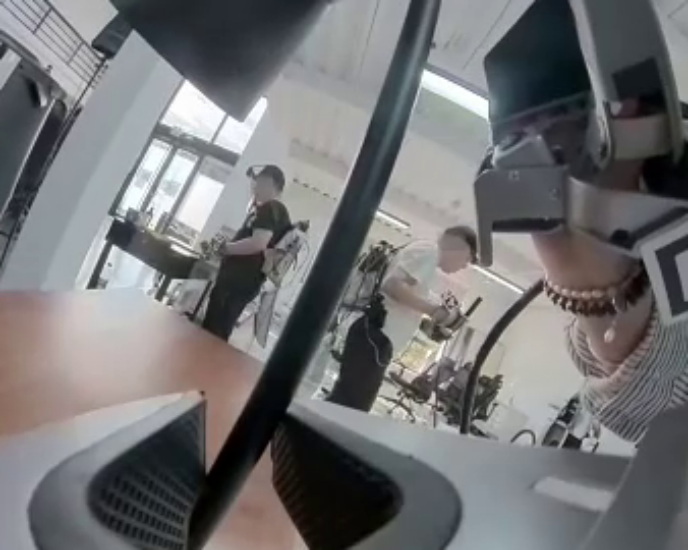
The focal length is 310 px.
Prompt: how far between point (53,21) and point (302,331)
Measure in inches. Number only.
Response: 287.5

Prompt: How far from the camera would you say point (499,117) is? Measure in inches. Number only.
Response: 7.2

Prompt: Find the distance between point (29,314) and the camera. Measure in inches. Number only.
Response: 13.3

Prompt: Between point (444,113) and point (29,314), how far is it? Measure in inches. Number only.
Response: 124.7

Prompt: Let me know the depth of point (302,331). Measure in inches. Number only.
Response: 3.5

